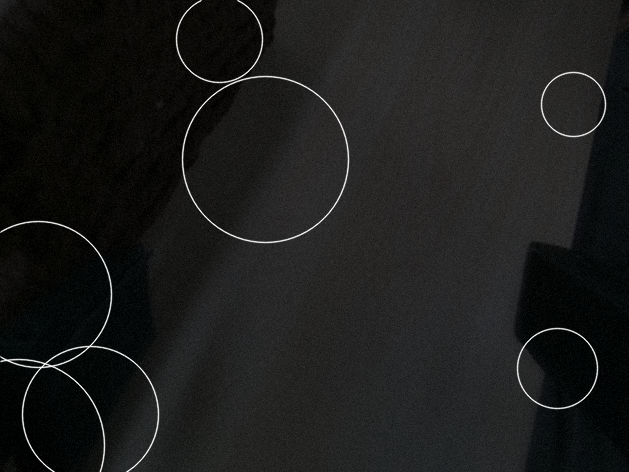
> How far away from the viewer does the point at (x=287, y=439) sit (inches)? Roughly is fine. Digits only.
6
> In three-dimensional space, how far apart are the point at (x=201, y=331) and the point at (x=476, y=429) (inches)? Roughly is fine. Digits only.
5
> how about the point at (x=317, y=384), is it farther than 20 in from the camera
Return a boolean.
False
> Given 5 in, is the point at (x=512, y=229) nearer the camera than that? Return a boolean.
False
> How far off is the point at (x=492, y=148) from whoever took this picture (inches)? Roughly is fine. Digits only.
9
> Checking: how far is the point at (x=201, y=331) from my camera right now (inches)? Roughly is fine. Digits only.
6
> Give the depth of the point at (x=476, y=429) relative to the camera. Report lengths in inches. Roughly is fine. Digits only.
7
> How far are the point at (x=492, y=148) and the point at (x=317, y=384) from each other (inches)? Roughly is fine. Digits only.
6
